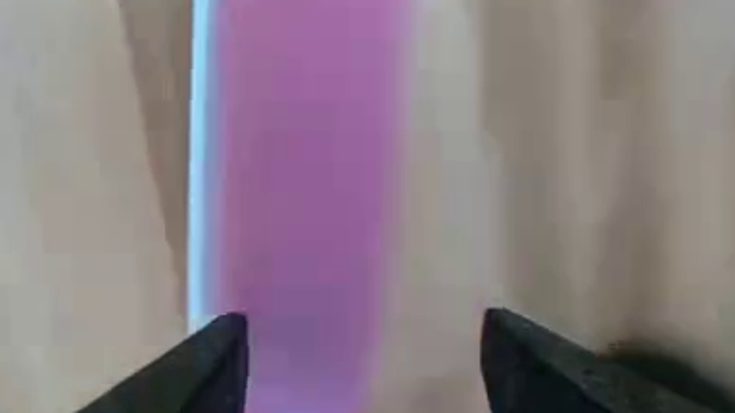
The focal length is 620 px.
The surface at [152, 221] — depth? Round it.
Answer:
About 0.17m.
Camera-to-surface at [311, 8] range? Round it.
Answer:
About 0.17m.
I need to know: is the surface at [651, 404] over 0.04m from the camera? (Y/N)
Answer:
Y
